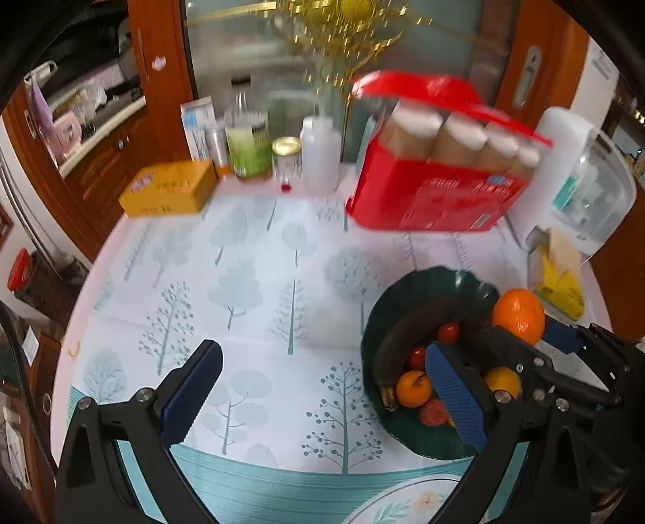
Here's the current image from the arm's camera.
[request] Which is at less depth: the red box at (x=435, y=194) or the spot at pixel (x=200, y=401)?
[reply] The spot at pixel (x=200, y=401).
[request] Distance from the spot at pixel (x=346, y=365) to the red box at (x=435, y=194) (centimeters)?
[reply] 23.5 centimeters.
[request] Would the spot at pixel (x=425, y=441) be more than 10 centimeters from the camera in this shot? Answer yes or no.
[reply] Yes.
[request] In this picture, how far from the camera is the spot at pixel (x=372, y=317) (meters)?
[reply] 0.262 meters.
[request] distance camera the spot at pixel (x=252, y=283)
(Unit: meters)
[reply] 0.307 meters.
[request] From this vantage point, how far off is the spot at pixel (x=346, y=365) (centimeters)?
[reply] 25.7 centimeters.
